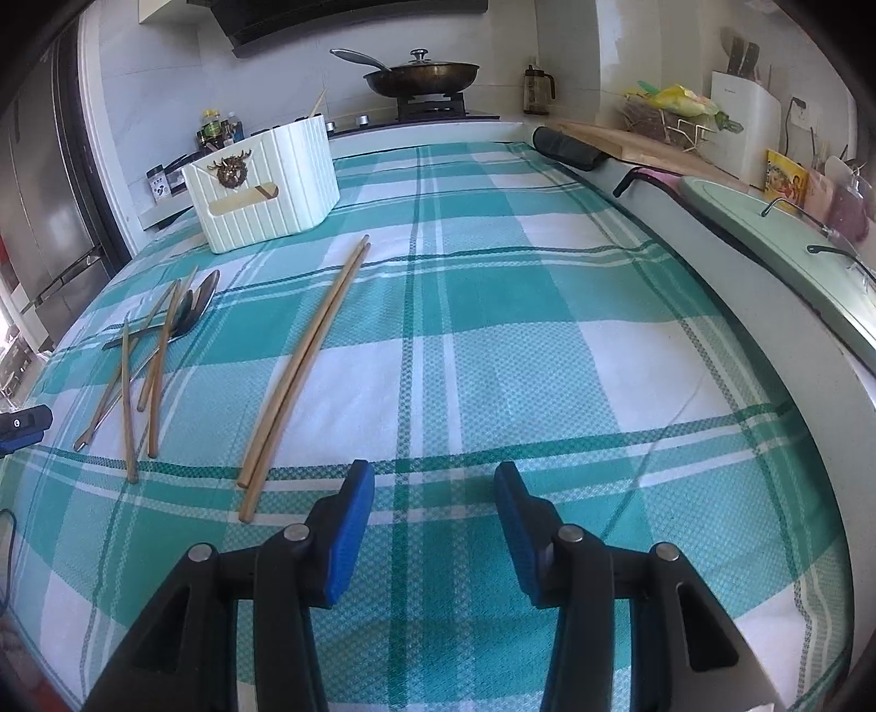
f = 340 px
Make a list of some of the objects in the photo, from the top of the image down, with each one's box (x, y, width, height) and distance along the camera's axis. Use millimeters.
gas stove: [327, 93, 173, 45]; 676 mm
white plastic basket: [183, 116, 156, 138]; 275 mm
wooden cutting board: [546, 119, 202, 73]; 249 mm
wooden chopstick: [237, 234, 131, 255]; 161 mm
wooden chopstick: [147, 265, 51, 194]; 187 mm
metal spoon: [73, 270, 147, 182]; 223 mm

